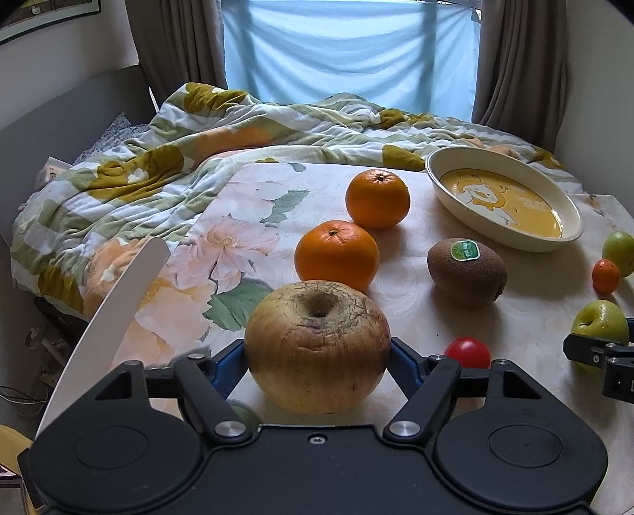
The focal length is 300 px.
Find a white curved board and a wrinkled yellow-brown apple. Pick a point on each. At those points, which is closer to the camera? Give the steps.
White curved board: pixel (118, 300), depth ≈ 17.8 cm
Wrinkled yellow-brown apple: pixel (317, 344), depth ≈ 11.2 cm
Depths: 11.2 < 17.8
Closer: wrinkled yellow-brown apple
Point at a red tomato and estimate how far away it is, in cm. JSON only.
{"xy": [468, 352], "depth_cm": 14.8}
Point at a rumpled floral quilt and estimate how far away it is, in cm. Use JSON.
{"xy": [178, 158], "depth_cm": 78.9}
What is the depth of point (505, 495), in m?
0.034
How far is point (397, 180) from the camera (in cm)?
24.2
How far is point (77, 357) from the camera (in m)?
0.135
